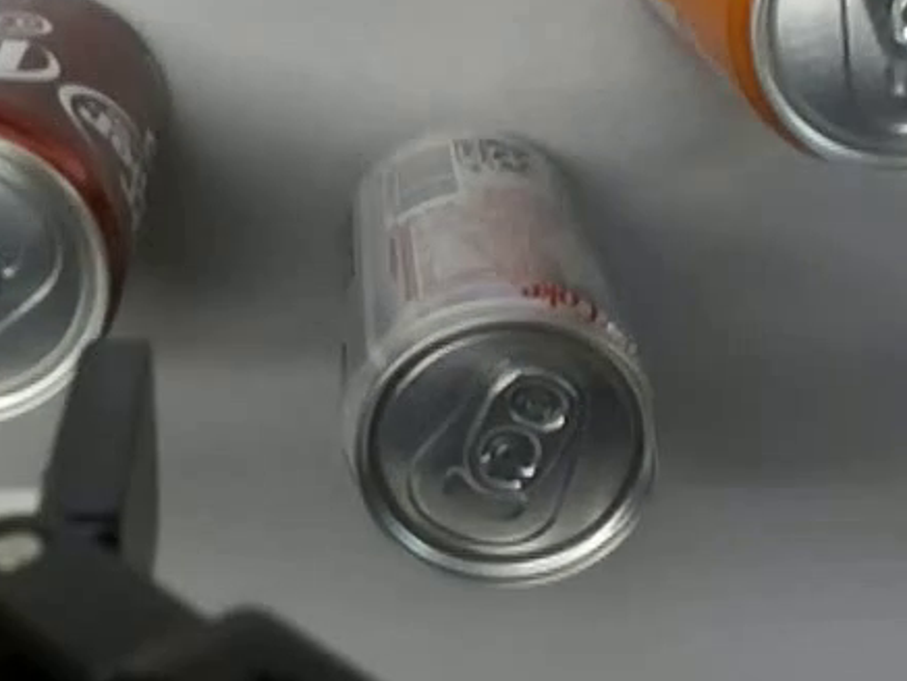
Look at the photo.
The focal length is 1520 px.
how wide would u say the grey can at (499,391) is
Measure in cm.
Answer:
About 5.0 centimetres.
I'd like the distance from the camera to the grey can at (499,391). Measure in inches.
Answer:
About 10.5 inches.
